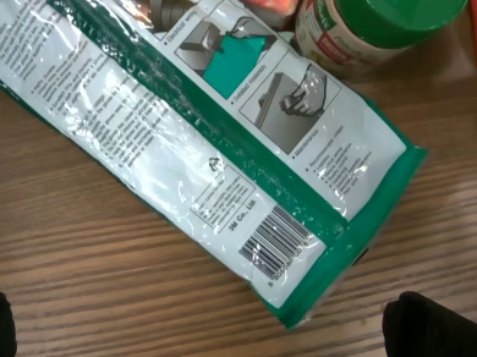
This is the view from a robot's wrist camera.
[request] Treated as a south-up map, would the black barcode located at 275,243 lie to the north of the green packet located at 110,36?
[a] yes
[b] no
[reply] a
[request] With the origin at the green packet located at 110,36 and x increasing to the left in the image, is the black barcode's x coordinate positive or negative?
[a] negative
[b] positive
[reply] a
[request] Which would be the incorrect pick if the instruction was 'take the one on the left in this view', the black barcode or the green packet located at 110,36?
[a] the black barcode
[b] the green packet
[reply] a
